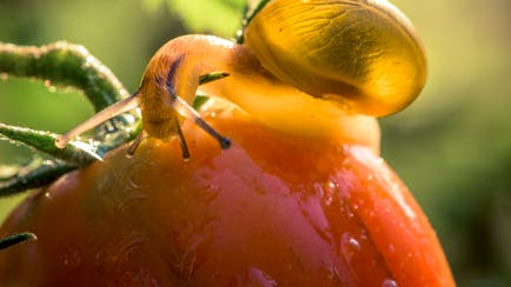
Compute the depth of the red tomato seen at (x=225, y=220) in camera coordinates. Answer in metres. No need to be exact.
Approx. 0.13 m
